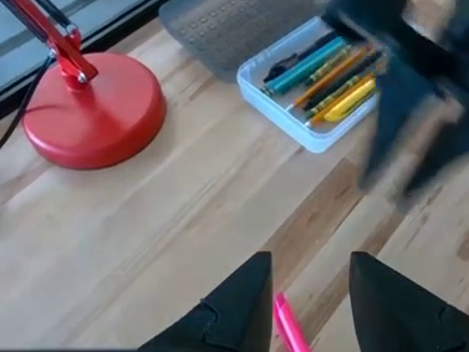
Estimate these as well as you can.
[request] the yellow marker at pixel (360,93) or the pink pen at pixel (283,314) closer to fingers
Reply in plain English.
[reply] Should be the pink pen.
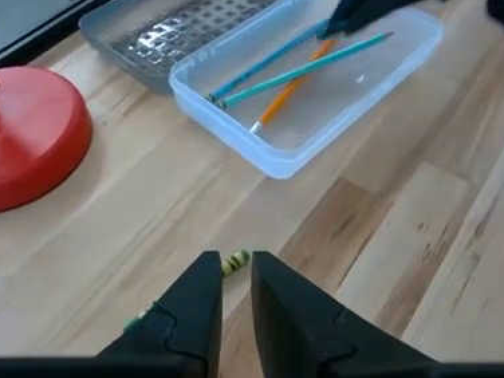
[request] the blue pencil at pixel (223,90) or the teal pencil at pixel (378,39) closer to fingers
Reply in plain English.
[reply] Should be the blue pencil.
